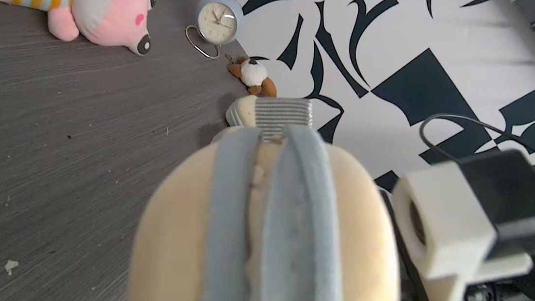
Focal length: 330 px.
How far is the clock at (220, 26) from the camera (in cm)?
57.9
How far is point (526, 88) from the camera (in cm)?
58.3
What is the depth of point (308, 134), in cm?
7.9
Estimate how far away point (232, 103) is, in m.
0.564
